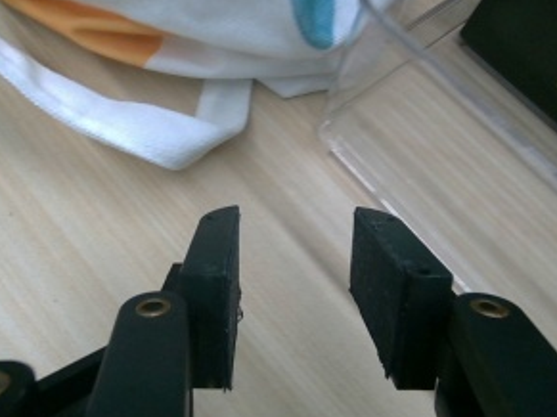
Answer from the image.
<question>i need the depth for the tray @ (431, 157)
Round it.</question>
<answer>Around 20 centimeters</answer>
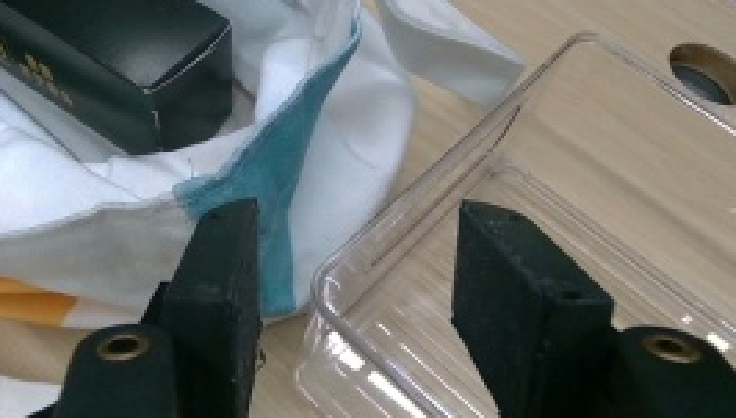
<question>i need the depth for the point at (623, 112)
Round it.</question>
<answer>Around 33 centimeters</answer>
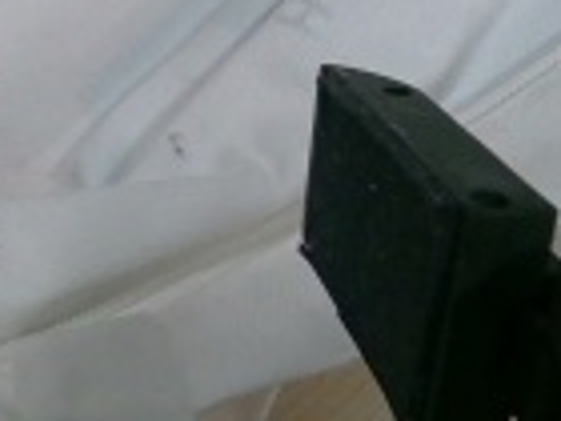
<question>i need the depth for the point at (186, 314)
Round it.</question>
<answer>Around 14 centimeters</answer>
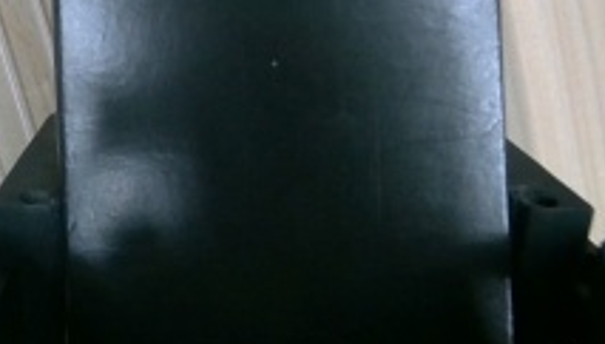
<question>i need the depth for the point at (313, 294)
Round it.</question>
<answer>Around 7 centimeters</answer>
